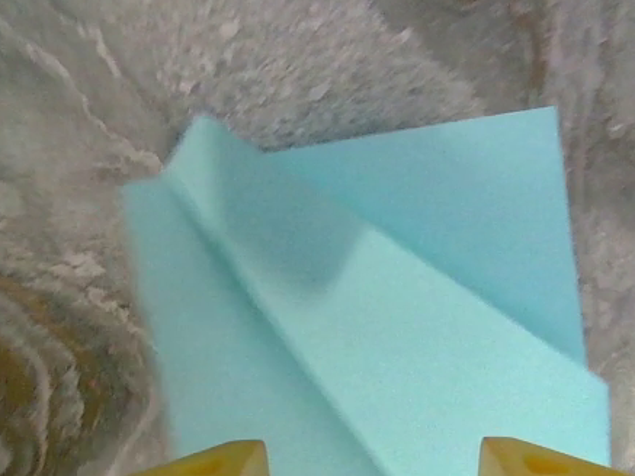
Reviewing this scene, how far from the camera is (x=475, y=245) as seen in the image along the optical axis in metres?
0.160

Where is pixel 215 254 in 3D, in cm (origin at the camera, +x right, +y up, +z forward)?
(-1.9, -0.3, 10.9)

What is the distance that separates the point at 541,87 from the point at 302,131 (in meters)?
0.095

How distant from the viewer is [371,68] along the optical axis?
128mm

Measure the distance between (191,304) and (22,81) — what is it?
4.5cm

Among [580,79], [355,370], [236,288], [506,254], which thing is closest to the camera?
[236,288]

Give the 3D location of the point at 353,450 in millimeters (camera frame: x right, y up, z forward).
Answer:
(9, -51, 134)

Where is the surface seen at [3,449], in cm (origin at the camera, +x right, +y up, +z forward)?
(-4.8, -3.3, 9.0)

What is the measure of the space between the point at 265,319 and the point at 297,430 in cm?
2.8

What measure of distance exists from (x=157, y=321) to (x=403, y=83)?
0.255 feet

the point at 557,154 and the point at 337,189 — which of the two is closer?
the point at 337,189

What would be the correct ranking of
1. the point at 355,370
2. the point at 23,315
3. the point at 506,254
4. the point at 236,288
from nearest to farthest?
the point at 23,315 < the point at 236,288 < the point at 355,370 < the point at 506,254

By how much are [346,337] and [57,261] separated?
0.209 feet

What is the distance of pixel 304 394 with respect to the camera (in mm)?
125

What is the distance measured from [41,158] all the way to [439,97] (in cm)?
9.4

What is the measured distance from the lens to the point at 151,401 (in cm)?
10.5

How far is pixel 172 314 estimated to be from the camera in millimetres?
105

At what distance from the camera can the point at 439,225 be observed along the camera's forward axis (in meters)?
0.149

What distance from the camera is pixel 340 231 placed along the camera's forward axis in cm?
12.7

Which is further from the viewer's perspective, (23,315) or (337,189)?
(337,189)

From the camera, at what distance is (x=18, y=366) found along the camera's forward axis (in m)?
0.090

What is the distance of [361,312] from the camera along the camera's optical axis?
13.2 cm
